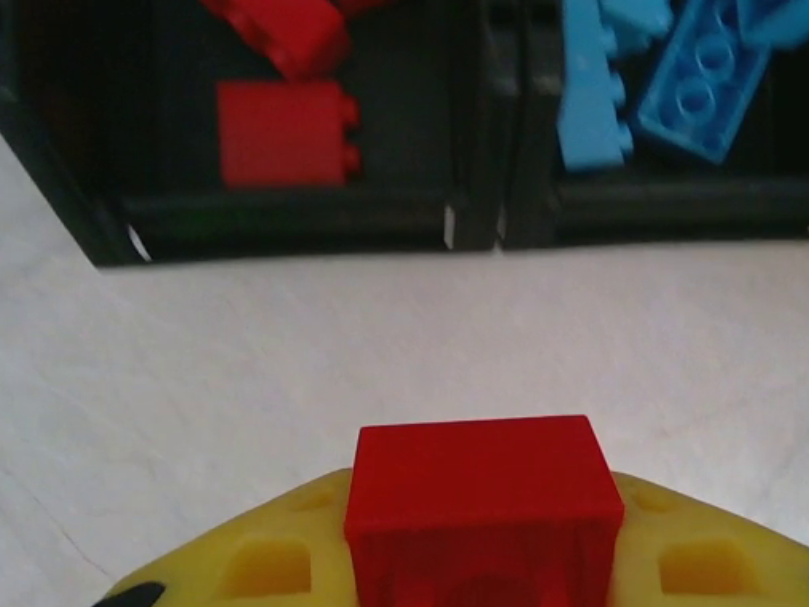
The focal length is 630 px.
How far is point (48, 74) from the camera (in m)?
0.145
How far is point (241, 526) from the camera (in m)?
0.073
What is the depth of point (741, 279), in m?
0.239
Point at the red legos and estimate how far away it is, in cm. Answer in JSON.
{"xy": [257, 3], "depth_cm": 18.6}
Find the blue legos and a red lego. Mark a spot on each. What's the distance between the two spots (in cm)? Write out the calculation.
Blue legos: at (712, 34), depth ≈ 21.1 cm
Red lego: at (476, 505), depth ≈ 6.9 cm
Difference across the image ≈ 13.3 cm
Depth difference = 21.1 - 6.9 = 14.2 cm
Total distance = √(difference across the image² + depth difference²) = √(13.3² + 14.2²) = 19.5 cm
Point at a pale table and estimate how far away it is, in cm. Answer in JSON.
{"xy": [218, 370], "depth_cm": 21.7}
